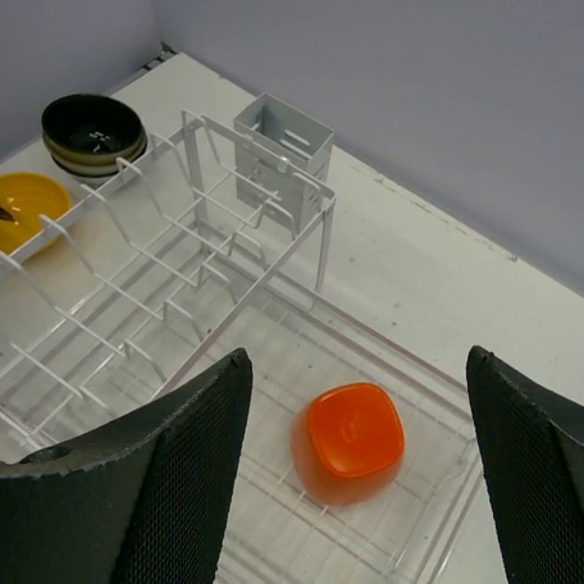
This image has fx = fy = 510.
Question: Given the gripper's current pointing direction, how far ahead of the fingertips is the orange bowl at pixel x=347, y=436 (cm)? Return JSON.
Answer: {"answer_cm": 10.6}

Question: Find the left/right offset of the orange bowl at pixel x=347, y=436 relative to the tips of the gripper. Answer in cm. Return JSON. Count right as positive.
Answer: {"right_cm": -1.4}

